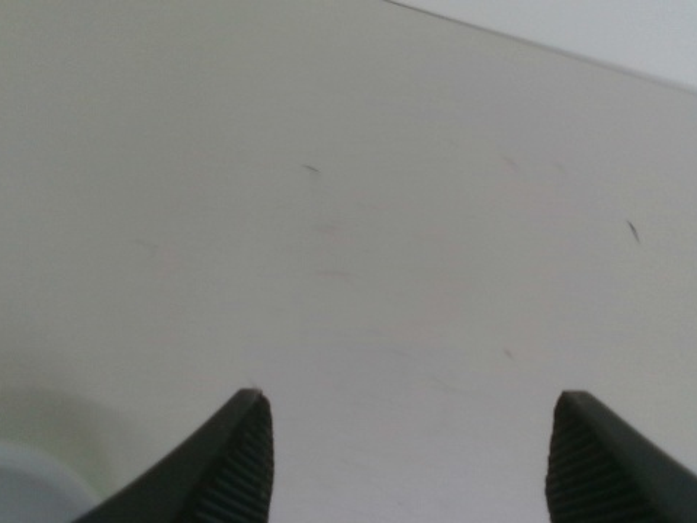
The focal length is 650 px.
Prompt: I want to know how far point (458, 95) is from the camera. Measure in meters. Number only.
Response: 0.437

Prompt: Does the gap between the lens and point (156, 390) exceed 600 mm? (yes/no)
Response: No

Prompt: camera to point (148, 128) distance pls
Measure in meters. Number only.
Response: 0.426

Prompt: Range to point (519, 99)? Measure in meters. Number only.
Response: 0.437

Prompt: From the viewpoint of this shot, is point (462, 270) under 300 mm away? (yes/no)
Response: No

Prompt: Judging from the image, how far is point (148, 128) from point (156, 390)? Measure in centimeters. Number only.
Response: 16.6

